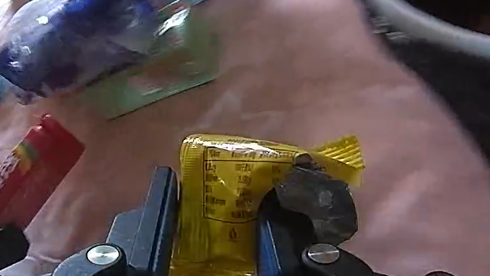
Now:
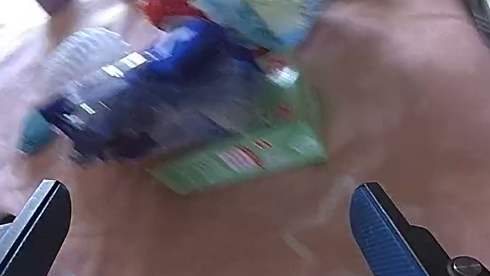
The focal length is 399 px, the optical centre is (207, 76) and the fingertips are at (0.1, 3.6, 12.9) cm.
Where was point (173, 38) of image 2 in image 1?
out of view
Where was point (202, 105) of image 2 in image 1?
[110, 36]
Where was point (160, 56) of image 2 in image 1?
[75, 1]
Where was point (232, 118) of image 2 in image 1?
[135, 46]
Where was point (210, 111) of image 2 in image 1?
[116, 40]
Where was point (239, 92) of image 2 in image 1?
[138, 26]
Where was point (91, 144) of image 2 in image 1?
[31, 80]
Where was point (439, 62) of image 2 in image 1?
[308, 4]
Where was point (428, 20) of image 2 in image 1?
out of view
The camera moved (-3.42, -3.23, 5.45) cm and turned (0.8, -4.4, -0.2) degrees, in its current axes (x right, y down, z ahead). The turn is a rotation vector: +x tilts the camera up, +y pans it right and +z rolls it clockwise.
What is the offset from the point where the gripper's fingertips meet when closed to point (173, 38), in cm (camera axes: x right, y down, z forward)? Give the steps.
Match in image 1: out of view, so can't triangulate
Estimated depth ≈ 16.1 cm
Right of the camera = (x − centre x) × depth / focal length = (173 − 207) × 16.1 / 399 = -1.4 cm
Down from the camera = (y − centre y) × depth / focal length = (38 − 76) × 16.1 / 399 = -1.5 cm
From the fingertips = (right, down, depth) − fingertips = (-1.4, -1.5, 16.1) − (0.1, 3.6, 12.9) = (-1.5, -5.1, 3.2) cm
Would closing now pinch that exact spot? no
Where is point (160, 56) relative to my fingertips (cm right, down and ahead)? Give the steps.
Match in image 1: (75, 1)
Lens distortion: too large to triangulate
Estimated depth ≈ 15.8 cm
Right of the camera = (x − centre x) × depth / focal length = (160 − 207) × 15.8 / 399 = -1.9 cm
Down from the camera = (y − centre y) × depth / focal length = (56 − 76) × 15.8 / 399 = -0.8 cm
From the fingertips = (right, down, depth) − fingertips = (-1.9, -0.8, 15.8) − (0.1, 3.6, 12.9) = (-2.0, -4.4, 2.9) cm
Would closing now pinch that exact spot? no
